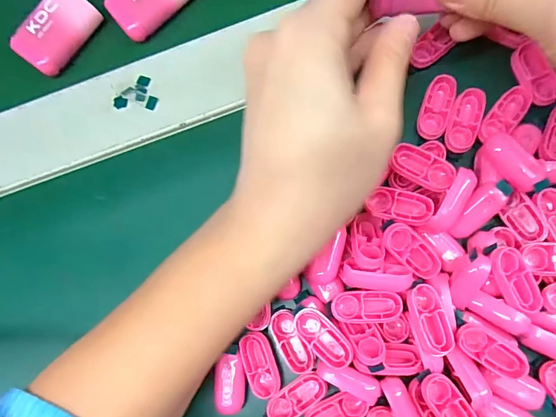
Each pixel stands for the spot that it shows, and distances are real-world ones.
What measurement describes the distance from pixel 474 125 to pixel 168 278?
0.170 meters

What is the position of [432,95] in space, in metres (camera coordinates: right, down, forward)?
(0.085, -0.061, 0.218)

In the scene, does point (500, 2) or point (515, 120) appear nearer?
point (500, 2)

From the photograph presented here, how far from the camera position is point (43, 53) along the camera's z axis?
0.263 metres

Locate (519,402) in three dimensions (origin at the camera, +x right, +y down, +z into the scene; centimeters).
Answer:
(11.6, 9.3, 17.5)

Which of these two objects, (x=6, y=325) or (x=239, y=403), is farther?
(x=6, y=325)

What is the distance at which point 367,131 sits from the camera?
152 millimetres

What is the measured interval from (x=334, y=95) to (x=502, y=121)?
4.52 inches

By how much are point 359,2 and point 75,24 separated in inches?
7.47

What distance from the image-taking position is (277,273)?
15.7cm

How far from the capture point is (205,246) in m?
0.167

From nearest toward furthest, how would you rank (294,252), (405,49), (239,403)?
(294,252), (405,49), (239,403)

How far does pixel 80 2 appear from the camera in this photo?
26.5cm

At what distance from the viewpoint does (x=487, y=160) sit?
0.198 metres

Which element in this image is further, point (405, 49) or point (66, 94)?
point (66, 94)

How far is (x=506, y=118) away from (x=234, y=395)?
20.3 centimetres

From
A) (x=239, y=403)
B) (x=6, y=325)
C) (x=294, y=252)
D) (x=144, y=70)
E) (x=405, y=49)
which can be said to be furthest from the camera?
(x=6, y=325)

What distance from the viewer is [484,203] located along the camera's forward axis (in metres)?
0.189

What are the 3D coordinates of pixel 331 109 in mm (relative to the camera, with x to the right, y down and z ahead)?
(20, -35, 146)

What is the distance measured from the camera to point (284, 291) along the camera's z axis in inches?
8.17

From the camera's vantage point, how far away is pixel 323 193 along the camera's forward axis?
151 mm

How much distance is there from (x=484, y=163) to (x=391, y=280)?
0.254ft

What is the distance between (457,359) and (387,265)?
56mm
